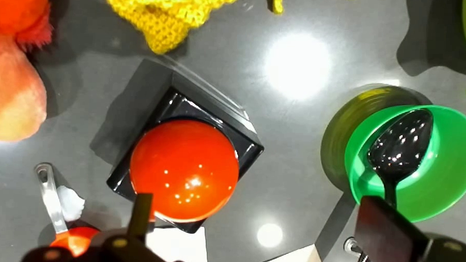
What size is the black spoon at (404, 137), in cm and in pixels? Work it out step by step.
Physical size ≈ 7.7 cm
Edge pixels: (381, 180), (421, 109)
Size in the image = √((421 - 381)² + (180 - 109)²) = 81 px
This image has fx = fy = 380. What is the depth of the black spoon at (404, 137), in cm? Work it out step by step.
Depth = focal length · physical size / size in the image = 380 · 7.7 / 81 = 36.1 cm
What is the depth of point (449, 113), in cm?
34.2
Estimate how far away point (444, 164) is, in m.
0.384
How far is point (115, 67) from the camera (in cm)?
36.4
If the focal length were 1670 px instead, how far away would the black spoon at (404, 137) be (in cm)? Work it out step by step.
Depth = focal length · physical size / size in the image = 1670 · 7.7 / 81 = 158.8 cm
